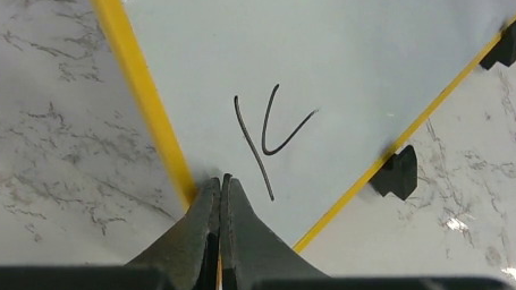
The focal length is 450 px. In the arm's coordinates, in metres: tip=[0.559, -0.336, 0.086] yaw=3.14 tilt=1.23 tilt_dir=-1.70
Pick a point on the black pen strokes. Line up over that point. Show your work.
Black pen strokes: at (265, 151)
Where the gripper would land: (175, 219)
Gap right in the picture ≈ 0.018 m
Gap up in the picture ≈ 0.016 m
Picture right, in the arm's axes = (cos(yaw), sin(yaw)) = (cos(3.14), sin(3.14)) = (-1.000, 0.002)
Picture up, in the arm's axes = (-sin(yaw), cos(yaw)) = (-0.002, -1.000)
Move = gap right × picture right + gap up × picture up = 0.018 × (-1.000, 0.002) + 0.016 × (-0.002, -1.000) = (-0.018, -0.016) m
New position = tip + move = (0.559, -0.336) + (-0.018, -0.016) = (0.541, -0.352) m
Length of the move = √((-0.018)² + (-0.016)²) = 0.024 m
Lined up to begin with (within 0.02 m)? 0.024 ≥ 0.02, so no
